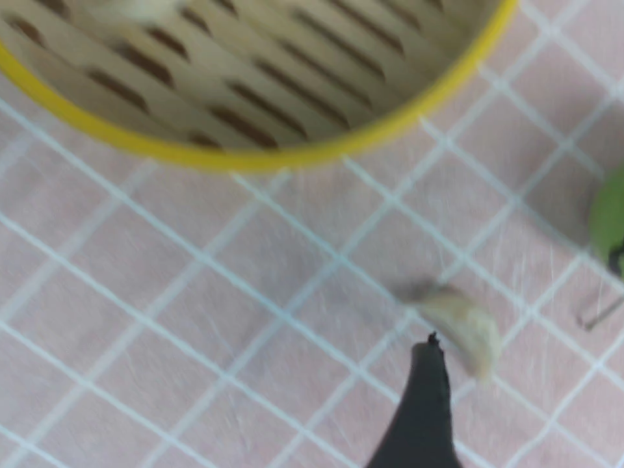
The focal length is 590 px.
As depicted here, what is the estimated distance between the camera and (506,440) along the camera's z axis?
29.8 cm

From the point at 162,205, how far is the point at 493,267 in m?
0.16

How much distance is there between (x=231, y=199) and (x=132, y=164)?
1.82 inches

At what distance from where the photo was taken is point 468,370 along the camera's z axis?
0.29 meters

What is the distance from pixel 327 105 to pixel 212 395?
0.15 m

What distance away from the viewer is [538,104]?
288 millimetres

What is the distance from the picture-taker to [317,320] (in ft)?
0.94

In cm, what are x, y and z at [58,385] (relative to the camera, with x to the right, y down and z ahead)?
(-11.6, 7.0, 28.2)

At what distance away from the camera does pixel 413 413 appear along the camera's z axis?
8.7 cm

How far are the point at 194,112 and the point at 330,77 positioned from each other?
5.8 centimetres

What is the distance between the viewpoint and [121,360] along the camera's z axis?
0.28m

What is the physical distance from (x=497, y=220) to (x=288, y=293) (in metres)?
0.11

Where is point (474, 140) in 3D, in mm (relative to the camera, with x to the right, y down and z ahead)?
(80, -47, 287)

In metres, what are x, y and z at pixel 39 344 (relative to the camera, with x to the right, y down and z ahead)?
(-0.123, 0.050, 0.280)

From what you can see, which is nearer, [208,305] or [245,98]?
[245,98]

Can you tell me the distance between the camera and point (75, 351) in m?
0.28

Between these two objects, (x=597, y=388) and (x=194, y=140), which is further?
(x=597, y=388)

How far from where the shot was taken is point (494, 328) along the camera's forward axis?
0.29 metres

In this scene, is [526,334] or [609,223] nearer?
[609,223]

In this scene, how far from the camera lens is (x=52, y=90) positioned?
0.21 meters

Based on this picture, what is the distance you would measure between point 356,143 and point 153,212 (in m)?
0.11
